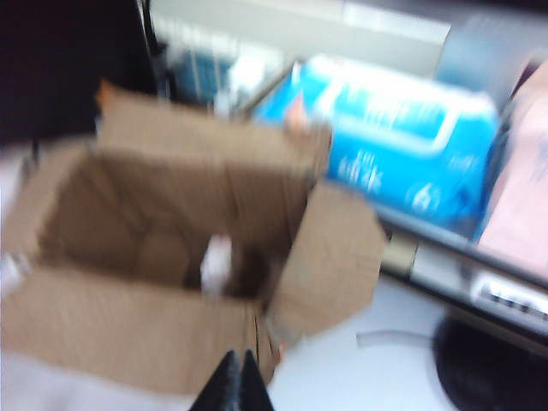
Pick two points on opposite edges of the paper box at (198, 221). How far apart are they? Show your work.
Actual span ~ 20.1 cm
Edge pixels: (157, 392), (222, 122)
Span in the image = sqrt((222 - 157)**2 + (392 - 122)**2) = 278 px
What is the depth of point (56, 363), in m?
0.232
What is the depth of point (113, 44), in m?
0.421
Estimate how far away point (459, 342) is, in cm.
35.6
